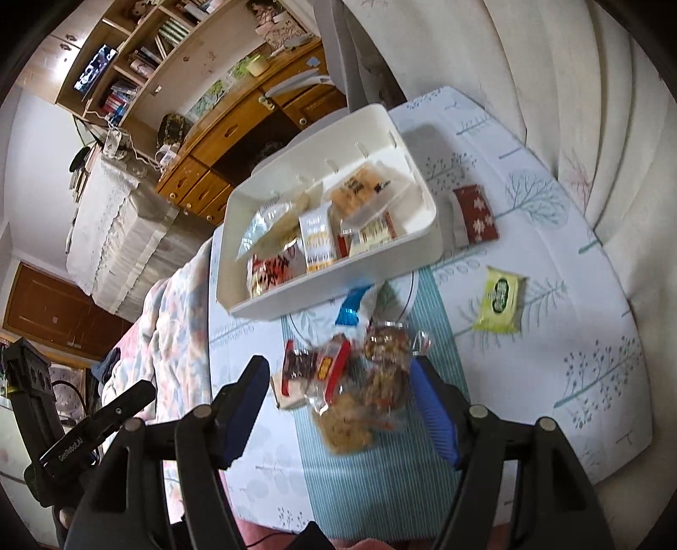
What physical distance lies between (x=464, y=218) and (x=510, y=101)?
190 millimetres

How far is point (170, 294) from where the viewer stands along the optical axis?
91.3cm

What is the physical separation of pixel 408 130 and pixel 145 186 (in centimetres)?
153.6

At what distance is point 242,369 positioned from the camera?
0.404m

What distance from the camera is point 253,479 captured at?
326 mm

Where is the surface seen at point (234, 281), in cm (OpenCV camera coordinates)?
(-16.5, -1.7, 38.5)

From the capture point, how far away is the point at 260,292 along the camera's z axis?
13.52 inches

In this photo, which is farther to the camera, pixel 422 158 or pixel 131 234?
pixel 131 234

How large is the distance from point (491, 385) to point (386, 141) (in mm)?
375

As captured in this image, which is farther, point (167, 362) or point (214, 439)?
point (167, 362)

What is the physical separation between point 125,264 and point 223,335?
160.4cm

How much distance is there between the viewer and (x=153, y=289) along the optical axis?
3.273 feet

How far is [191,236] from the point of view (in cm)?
141.1

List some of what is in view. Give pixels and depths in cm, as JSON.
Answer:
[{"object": "yellow-green packet", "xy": [499, 298], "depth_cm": 22.6}, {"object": "blue packet", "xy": [350, 306], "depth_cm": 28.1}, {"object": "dark red packet", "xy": [475, 214], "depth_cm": 26.4}]

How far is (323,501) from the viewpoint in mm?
262

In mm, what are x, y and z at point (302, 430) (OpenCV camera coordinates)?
(-50, 188, 312)

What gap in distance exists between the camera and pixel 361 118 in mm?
325

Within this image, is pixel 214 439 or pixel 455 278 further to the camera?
pixel 455 278
